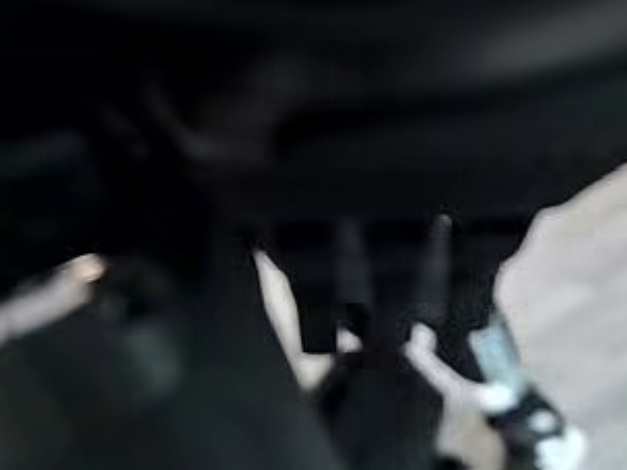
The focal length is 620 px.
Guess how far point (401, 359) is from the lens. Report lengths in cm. 12.9 cm.
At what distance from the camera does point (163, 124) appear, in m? 0.059 m.
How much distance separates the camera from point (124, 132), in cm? 6.0 cm.
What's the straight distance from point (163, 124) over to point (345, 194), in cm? 1.8 cm.
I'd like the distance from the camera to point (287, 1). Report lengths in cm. 5.0 cm.
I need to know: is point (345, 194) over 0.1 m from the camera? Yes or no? No.
